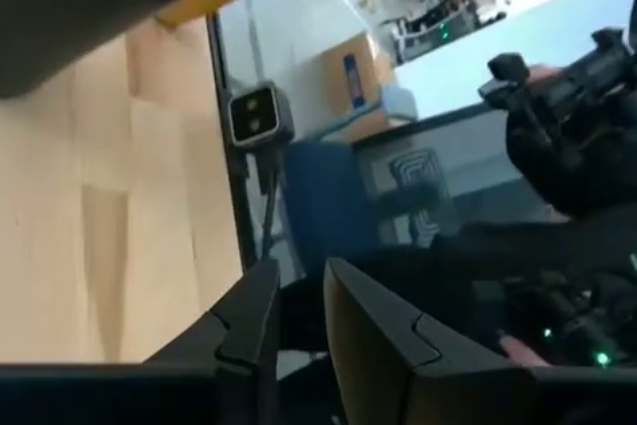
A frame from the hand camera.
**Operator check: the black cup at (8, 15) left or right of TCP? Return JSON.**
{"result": "left"}

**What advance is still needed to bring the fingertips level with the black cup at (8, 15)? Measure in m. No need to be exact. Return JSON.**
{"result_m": 0.09}

